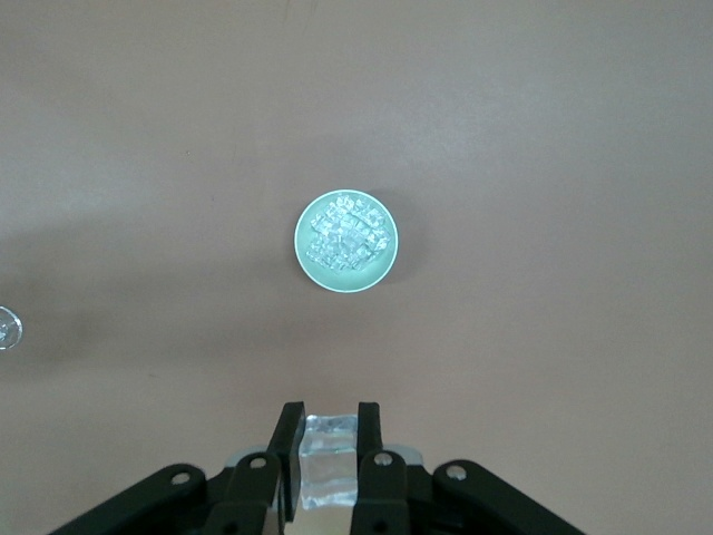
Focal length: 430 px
Input: will need to grip the bowl at x=348, y=281, how wide is it
[A] 5.4 in
[B] 9.4 in
Output: A
Input: Give me the depth of the bowl at x=348, y=281.
[A] 48.9 in
[B] 23.6 in
Output: B
